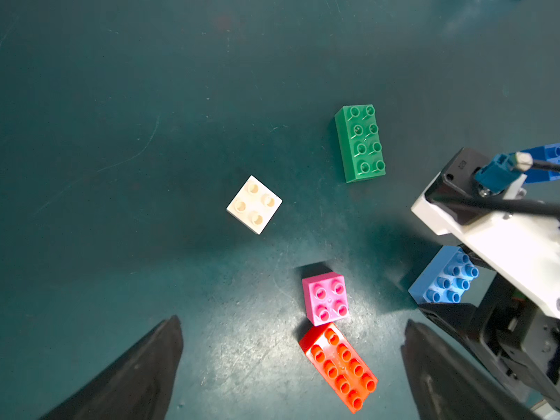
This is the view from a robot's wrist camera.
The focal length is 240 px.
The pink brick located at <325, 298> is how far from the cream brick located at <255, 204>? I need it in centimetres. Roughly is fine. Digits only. 9
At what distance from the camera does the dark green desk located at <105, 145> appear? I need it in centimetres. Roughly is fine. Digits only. 18
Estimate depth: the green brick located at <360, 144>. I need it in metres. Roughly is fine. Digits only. 0.20
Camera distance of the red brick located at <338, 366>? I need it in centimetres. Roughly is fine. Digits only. 19
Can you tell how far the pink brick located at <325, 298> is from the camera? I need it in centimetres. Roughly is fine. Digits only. 19
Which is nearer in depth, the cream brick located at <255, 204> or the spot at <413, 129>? cream brick located at <255, 204>
